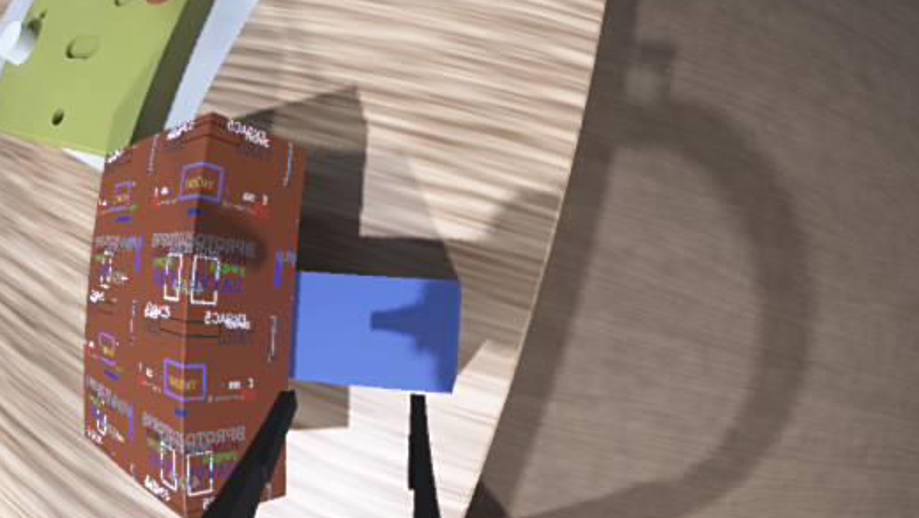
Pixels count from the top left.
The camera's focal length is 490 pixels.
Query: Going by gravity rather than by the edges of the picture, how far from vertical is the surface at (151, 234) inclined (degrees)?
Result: 64
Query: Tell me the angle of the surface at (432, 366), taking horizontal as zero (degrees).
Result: 0
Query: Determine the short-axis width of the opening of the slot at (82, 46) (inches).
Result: 0.7
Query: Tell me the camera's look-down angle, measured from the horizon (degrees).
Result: 84
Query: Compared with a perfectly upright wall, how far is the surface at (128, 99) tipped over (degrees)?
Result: 90
